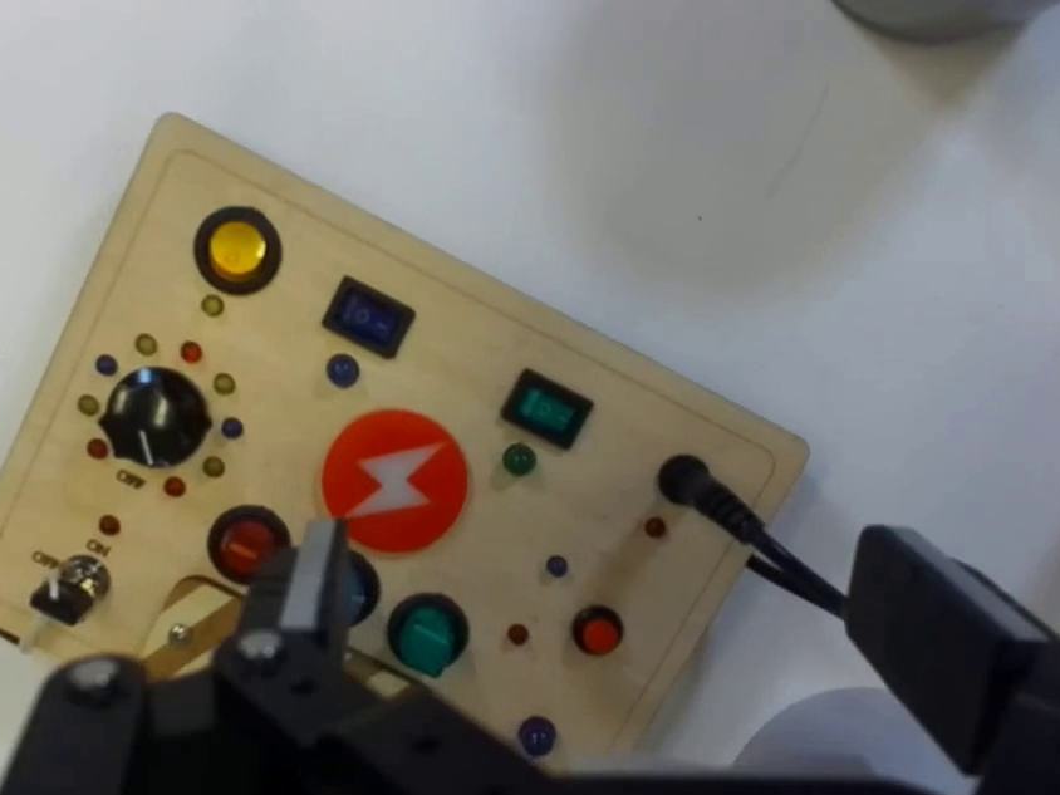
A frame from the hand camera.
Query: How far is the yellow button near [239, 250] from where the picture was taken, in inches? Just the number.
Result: 9.4
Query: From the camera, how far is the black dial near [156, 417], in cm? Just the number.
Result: 24.0
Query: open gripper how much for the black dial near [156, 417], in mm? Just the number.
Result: 26
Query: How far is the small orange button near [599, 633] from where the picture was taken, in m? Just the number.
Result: 0.250
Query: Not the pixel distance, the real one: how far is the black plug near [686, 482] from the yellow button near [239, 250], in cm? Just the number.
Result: 13.1
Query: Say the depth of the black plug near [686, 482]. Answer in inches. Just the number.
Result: 9.4
